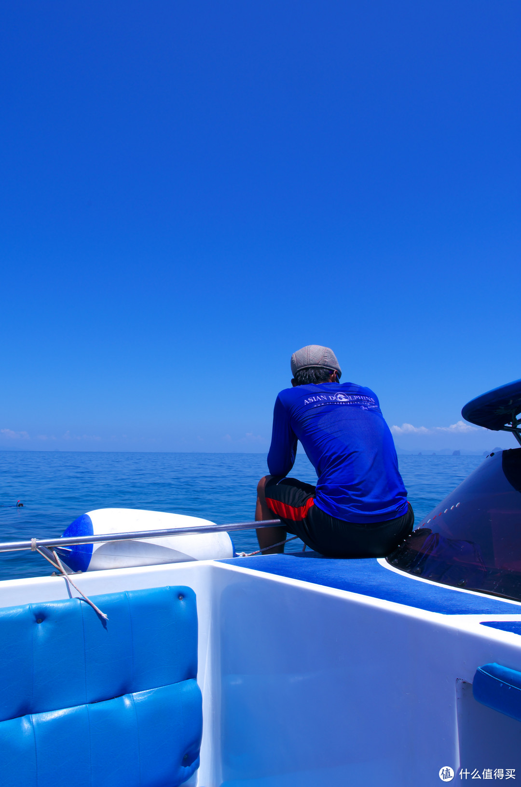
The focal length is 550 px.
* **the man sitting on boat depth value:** 1.9 meters
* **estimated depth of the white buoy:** 1.9 meters
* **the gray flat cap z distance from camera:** 2.2 meters
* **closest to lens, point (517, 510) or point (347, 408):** point (517, 510)
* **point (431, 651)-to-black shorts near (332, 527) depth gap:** 0.7 meters
